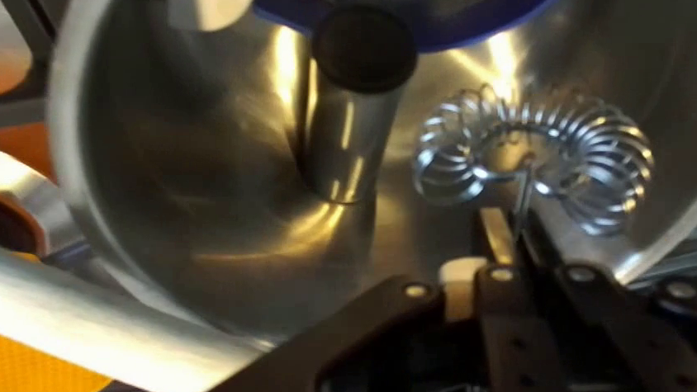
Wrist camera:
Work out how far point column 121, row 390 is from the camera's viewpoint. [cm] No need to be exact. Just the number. 42
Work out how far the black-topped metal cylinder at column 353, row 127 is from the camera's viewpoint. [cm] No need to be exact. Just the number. 22
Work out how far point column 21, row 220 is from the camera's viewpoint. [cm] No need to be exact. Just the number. 36
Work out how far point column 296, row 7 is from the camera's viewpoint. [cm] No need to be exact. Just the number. 21
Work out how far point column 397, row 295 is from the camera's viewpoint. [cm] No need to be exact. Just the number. 12
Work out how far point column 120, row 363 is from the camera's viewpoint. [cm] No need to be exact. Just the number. 14
